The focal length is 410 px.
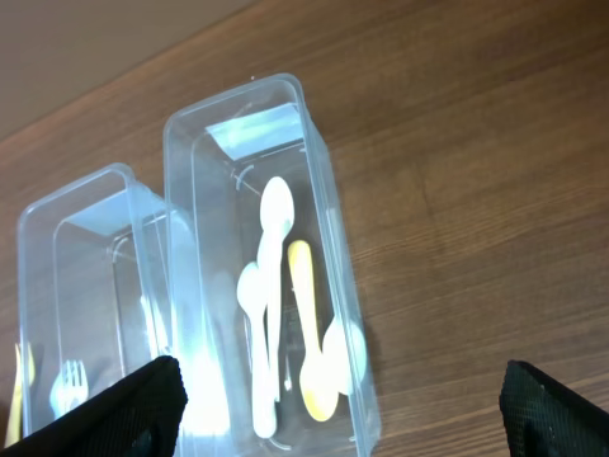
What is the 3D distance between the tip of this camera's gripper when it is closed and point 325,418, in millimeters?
279

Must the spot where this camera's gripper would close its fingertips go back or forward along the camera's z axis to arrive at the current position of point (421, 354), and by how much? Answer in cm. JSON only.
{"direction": "forward", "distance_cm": 24.7}

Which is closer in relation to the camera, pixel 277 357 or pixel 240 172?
pixel 277 357

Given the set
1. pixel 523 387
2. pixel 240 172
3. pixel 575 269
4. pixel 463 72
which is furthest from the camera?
pixel 240 172

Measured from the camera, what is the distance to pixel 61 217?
1.381ft

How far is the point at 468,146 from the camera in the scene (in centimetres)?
37.4

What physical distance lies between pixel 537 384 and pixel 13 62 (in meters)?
0.624

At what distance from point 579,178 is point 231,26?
43.8 cm

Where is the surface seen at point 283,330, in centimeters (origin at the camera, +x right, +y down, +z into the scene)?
(-1.9, 9.6, 39.1)

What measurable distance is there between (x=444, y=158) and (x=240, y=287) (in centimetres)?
23.5

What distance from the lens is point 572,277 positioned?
12.34 inches

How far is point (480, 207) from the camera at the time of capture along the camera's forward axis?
356 mm

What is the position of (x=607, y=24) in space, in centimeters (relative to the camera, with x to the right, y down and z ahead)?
(28.2, -19.1, 35.6)

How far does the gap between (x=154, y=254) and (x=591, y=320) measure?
408mm

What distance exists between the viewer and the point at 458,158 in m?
0.375

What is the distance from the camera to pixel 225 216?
17.42 inches

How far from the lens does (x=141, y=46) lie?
0.533 m

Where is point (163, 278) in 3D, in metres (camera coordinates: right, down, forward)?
(-0.142, 0.051, 0.431)

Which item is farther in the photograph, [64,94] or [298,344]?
[64,94]

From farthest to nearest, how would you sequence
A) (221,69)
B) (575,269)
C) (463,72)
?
(221,69)
(463,72)
(575,269)

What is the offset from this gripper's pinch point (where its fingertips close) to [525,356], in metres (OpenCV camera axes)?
(0.167, 0.067, 0.217)

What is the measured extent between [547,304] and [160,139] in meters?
0.456

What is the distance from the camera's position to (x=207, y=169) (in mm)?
424

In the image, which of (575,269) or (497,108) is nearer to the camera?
(575,269)

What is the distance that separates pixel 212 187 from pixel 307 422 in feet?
0.793

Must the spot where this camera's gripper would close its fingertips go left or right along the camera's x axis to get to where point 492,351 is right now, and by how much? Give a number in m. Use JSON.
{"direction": "right", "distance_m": 0.145}

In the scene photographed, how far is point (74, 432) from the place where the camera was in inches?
2.51
